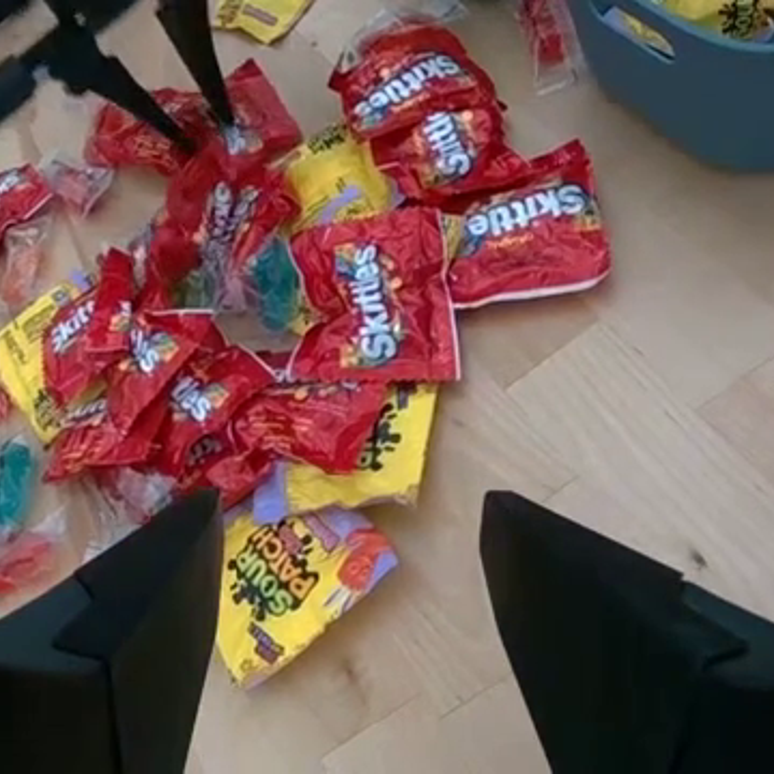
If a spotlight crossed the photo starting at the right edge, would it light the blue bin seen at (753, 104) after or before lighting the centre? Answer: before
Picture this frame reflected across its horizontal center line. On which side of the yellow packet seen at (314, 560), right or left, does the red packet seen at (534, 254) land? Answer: right
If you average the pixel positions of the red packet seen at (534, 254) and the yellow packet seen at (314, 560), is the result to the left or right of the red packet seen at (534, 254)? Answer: left
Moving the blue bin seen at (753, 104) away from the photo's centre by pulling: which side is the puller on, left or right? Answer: right
